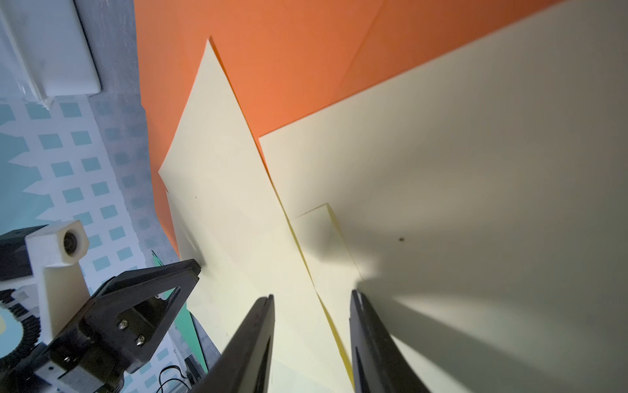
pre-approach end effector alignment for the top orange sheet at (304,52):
Left 0.3 cm, up 9.4 cm
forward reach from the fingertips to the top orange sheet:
3.0 cm
